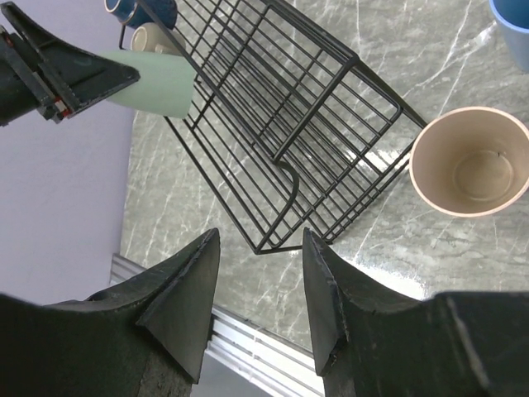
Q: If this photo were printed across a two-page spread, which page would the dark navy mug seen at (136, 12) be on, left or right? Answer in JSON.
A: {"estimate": "left"}
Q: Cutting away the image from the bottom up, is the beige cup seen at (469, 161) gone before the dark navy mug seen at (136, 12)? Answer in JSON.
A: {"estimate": "yes"}
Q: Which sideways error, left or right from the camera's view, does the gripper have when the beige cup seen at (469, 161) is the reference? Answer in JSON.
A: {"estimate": "left"}
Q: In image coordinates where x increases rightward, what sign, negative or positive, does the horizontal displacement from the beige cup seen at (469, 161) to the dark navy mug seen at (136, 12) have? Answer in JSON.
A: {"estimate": "negative"}
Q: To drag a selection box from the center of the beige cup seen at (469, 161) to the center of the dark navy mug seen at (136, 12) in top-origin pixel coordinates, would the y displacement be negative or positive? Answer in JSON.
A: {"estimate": "negative"}
